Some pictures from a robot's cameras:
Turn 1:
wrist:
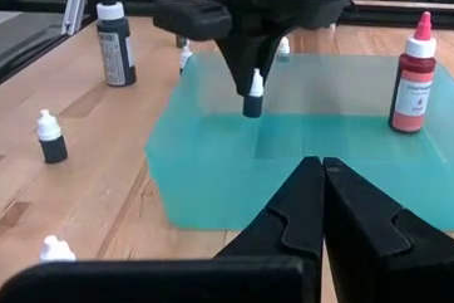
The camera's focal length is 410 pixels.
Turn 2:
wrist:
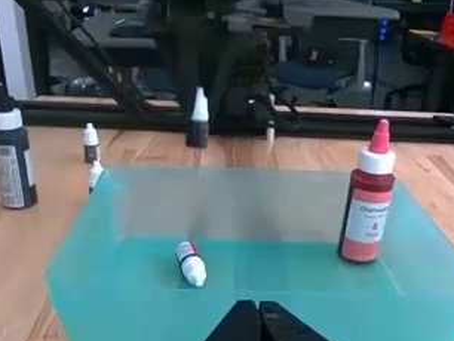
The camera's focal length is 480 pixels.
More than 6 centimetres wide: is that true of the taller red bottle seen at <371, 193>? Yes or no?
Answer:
No
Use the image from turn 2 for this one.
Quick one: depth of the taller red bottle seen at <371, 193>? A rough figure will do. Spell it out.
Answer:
Thirty-eight centimetres
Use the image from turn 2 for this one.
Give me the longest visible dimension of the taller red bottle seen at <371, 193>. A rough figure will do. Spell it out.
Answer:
Twelve centimetres
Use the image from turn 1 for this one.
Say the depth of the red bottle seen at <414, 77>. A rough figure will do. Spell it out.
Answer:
Thirty-nine centimetres
